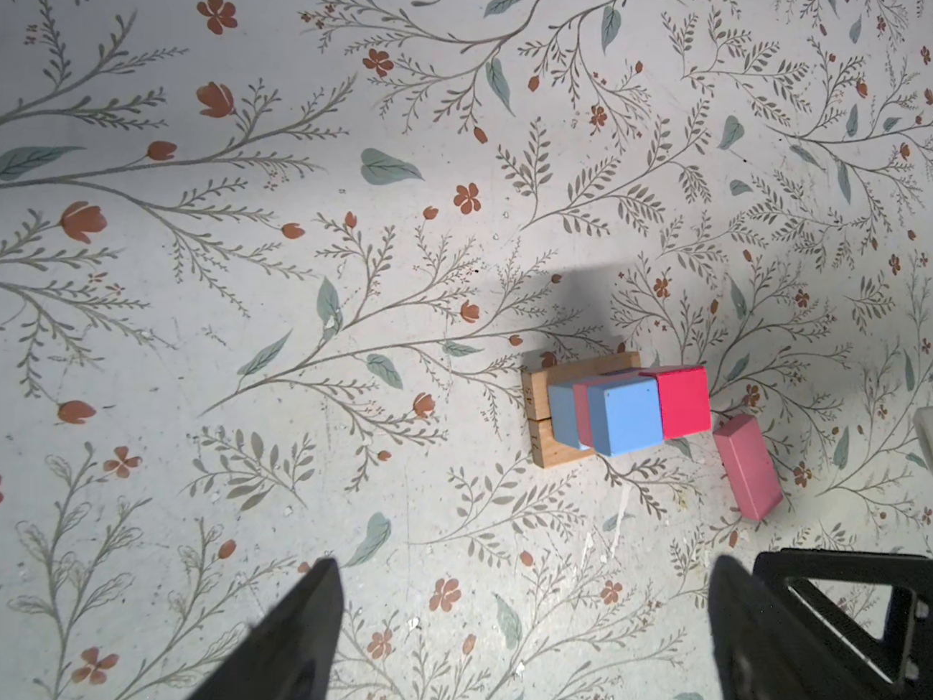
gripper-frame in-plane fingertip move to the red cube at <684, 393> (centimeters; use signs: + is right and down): (8.0, 5.2)
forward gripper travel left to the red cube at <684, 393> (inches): 5.2
